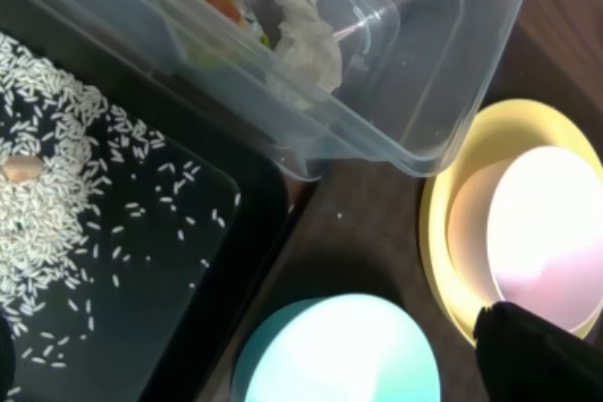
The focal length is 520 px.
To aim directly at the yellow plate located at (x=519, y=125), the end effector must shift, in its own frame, down.
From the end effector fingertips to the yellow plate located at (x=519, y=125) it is 35 cm.
